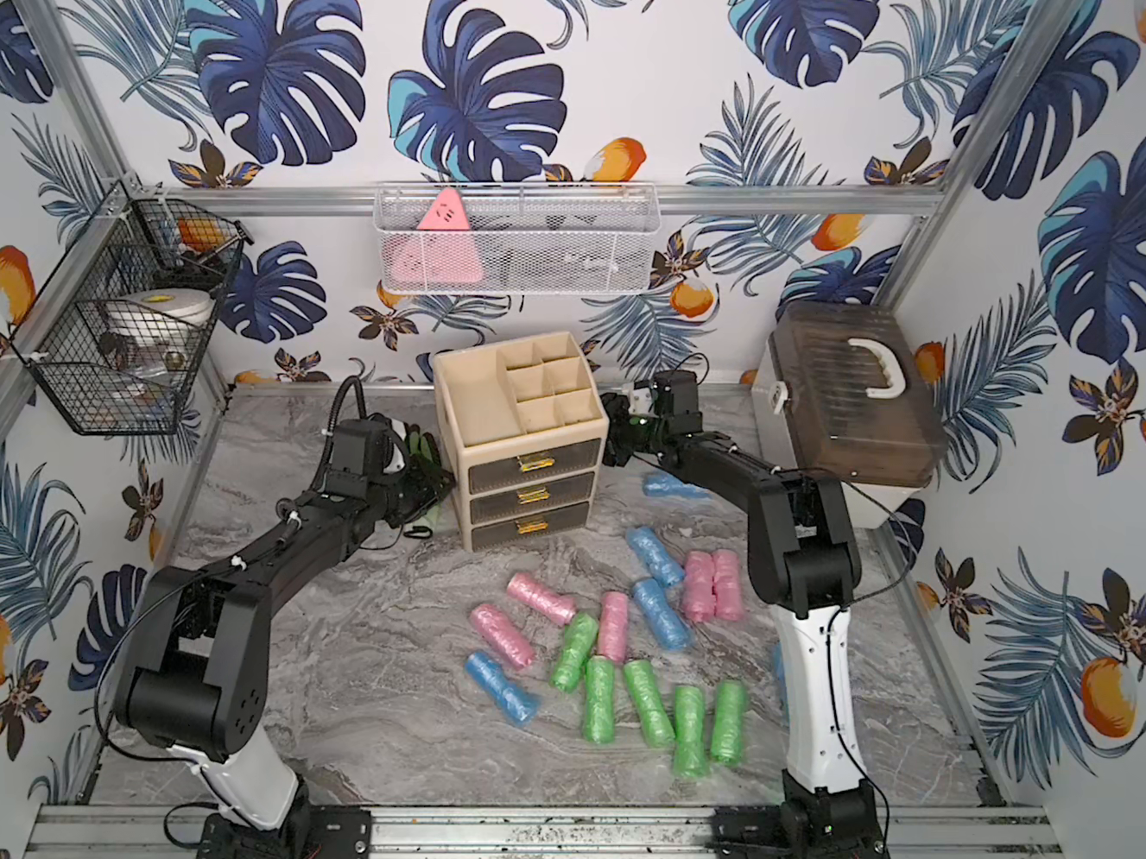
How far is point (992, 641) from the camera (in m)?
0.88
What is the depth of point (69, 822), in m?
0.79
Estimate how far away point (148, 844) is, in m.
0.77
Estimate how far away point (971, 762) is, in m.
0.83
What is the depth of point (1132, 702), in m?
0.67
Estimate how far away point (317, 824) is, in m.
0.77
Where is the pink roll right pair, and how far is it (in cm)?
(698, 597), 93.5 cm
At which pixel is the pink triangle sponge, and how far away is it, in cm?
(445, 239), 93.5 cm
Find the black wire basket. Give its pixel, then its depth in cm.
(117, 338), 81.7 cm
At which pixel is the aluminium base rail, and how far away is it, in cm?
(670, 843), 76.7 cm
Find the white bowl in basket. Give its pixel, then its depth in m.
(194, 308), 0.840 m
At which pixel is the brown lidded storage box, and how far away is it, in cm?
(852, 383), 102.6 cm
